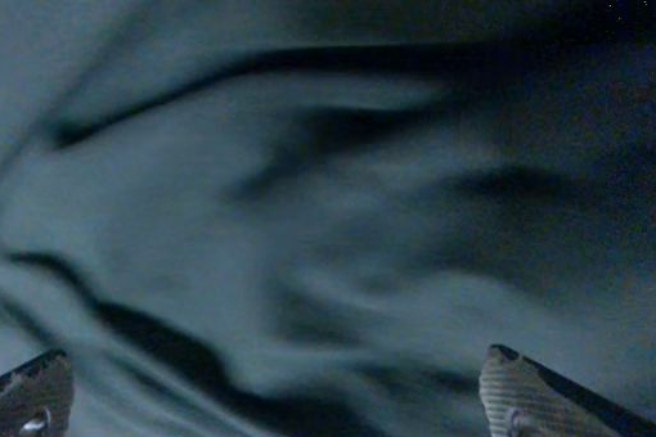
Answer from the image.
Q: Need to align with the fabric at pixel x=264, y=198: what's my horizontal and vertical correction? Roughly is fine. Answer in a sentence.
A: The end effector points straight at the fabric at pixel x=264, y=198 after shifting 0.00 meters to the left and 0.01 meters up.
Q: Along the approach direction, how far is the fabric at pixel x=264, y=198 past the fingertips? Roughly is fine. Answer in a sentence.
A: Projected onto the approach axis, the distance from the fingertips to the fabric at pixel x=264, y=198 comes to 0.09 meters.
